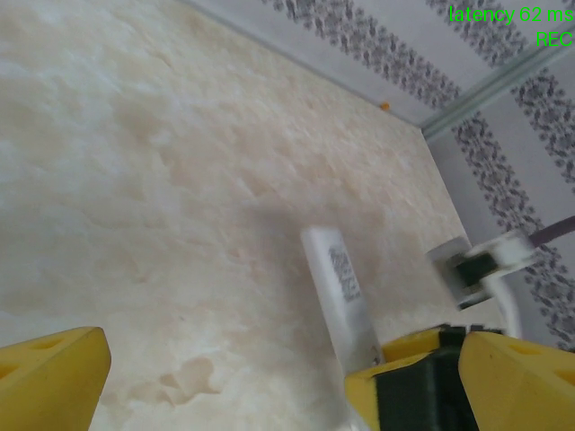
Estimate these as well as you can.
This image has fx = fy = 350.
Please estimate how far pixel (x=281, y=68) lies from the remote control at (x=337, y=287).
They're about 37.2 cm apart.
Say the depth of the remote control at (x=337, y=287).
It's roughly 25.8 cm from the lens.
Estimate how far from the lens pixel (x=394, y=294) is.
It's about 43.6 cm away.
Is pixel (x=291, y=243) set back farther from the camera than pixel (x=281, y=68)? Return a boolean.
False
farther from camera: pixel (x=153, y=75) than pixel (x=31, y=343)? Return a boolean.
True
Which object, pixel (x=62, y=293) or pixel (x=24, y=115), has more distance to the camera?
Pixel (x=24, y=115) is further.
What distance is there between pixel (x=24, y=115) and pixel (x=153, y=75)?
That's roughly 13.0 cm.
